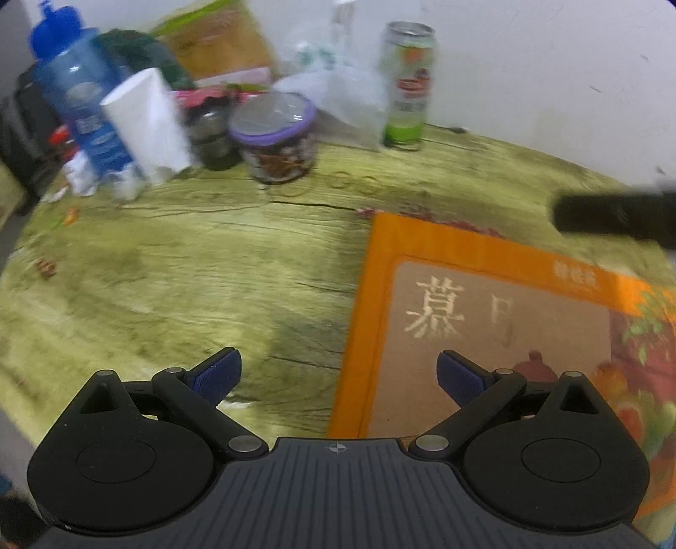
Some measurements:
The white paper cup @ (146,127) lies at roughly 30.4 cm from the camera.
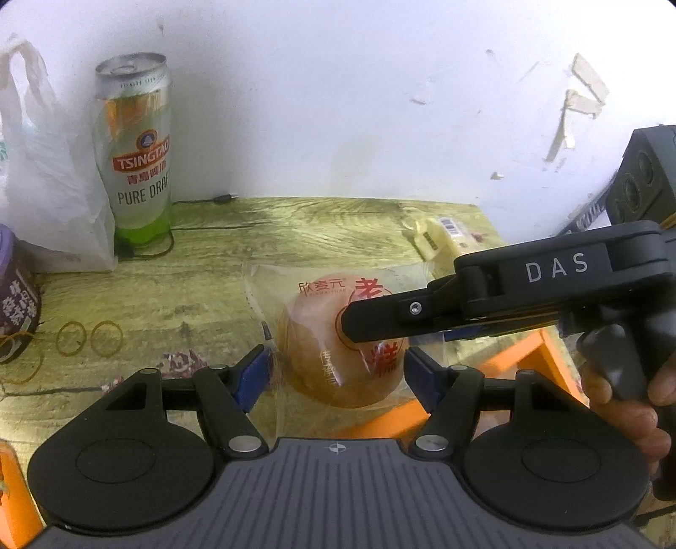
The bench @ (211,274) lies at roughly 25.8 cm from the camera.
